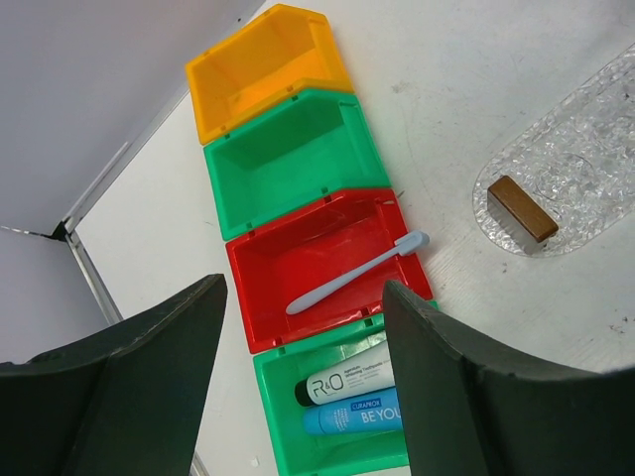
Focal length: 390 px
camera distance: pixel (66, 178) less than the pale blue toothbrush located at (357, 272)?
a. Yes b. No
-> b
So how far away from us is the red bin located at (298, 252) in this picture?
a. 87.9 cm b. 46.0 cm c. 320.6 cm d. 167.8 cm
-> b
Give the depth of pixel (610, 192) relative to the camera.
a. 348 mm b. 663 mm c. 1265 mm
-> a
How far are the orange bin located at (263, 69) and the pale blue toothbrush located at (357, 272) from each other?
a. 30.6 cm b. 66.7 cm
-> a
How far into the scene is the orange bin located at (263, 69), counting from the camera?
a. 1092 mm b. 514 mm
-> b
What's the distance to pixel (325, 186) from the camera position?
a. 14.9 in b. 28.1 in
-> a
